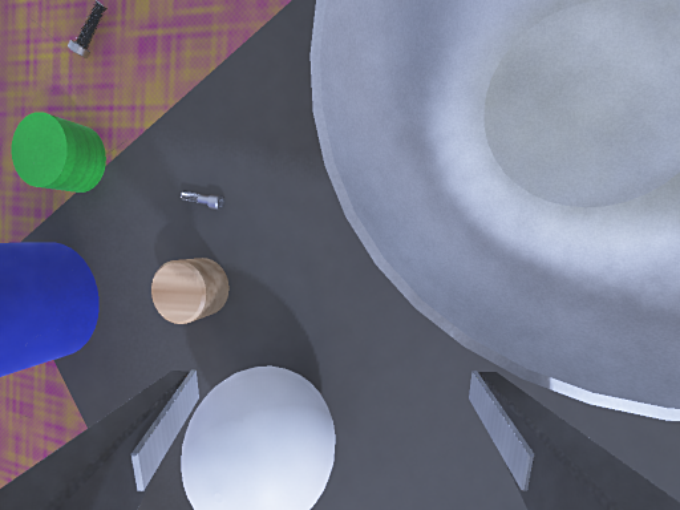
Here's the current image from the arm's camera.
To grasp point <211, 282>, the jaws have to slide left.
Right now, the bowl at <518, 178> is 10.6 centimetres from the gripper tips.
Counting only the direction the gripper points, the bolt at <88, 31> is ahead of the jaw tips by 10.7 centimetres.
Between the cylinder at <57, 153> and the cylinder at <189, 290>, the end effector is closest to the cylinder at <189, 290>.
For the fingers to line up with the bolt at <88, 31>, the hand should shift 13.2 centimetres to the left.
